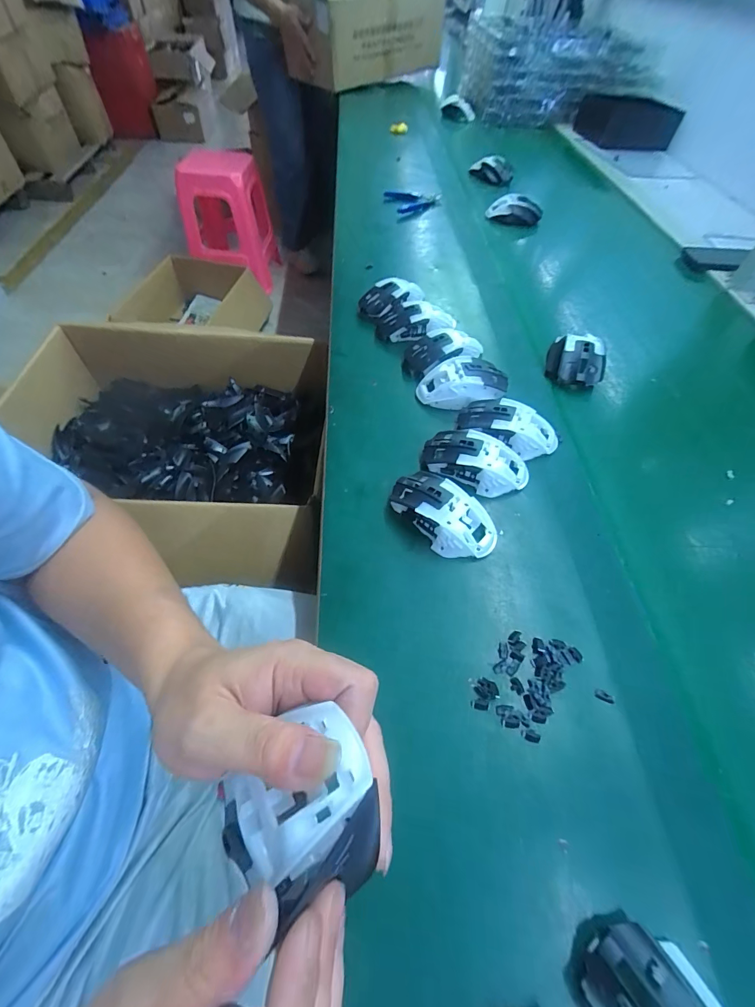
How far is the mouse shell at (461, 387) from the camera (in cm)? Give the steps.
Endpoints: (415, 397), (502, 371)
Actual size ≈ 11.6 cm
Size in the image = √((502 − 415)² + (397 − 371)²) = 91 px
Focal length ≈ 390 px
Depth = focal length × actual size ÷ size in the image = 390 × 11.6 ÷ 91 = 49.7 cm
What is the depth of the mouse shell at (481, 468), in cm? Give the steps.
Endpoints: (428, 440), (525, 487)
Actual size ≈ 12.0 cm
Size in the image = √((525 − 428)² + (487 − 440)²) = 108 px
Depth = focal length × actual size ÷ size in the image = 390 × 12.0 ÷ 108 = 43.3 cm
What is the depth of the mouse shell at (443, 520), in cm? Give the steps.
Endpoints: (402, 476), (484, 558)
Actual size ≈ 11.8 cm
Size in the image = √((484 − 402)² + (558 − 476)²) = 116 px
Depth = focal length × actual size ÷ size in the image = 390 × 11.8 ÷ 116 = 39.7 cm
